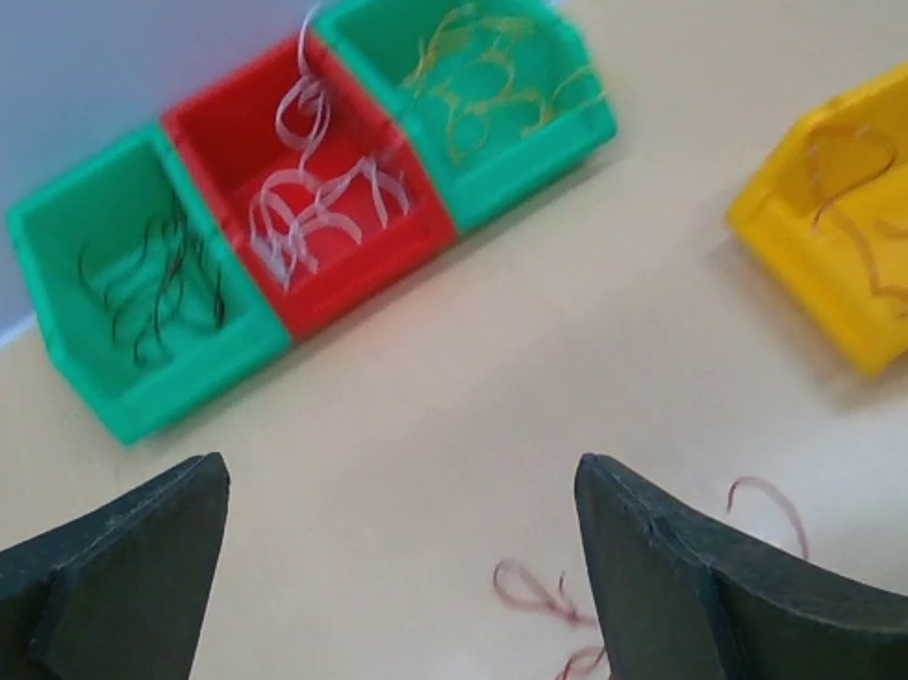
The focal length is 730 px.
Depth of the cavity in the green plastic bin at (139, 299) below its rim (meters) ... 0.071 m
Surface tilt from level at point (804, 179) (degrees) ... 86°
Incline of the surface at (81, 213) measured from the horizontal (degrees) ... 87°
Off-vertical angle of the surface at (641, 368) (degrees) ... 90°
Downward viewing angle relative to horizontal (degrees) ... 58°
